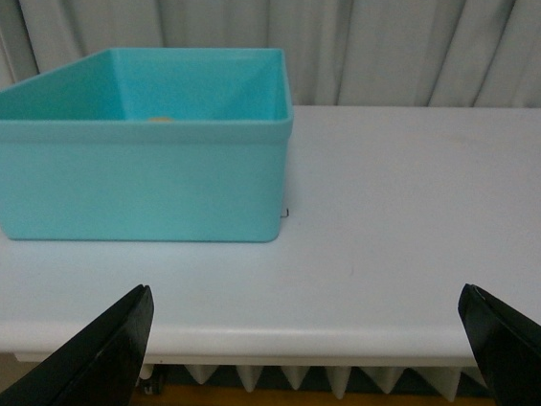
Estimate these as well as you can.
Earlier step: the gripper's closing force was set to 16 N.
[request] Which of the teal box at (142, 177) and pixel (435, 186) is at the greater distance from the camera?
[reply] Pixel (435, 186)
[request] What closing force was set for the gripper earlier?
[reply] 16 N
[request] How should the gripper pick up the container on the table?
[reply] Pinch one wall by its rim
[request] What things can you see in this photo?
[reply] Teal bin, white table, grey curtain, black gripper fingers
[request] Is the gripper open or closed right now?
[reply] The gripper is open, with its two black fingers spread apart.
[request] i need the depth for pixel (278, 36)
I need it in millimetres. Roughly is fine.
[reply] Roughly 603 millimetres
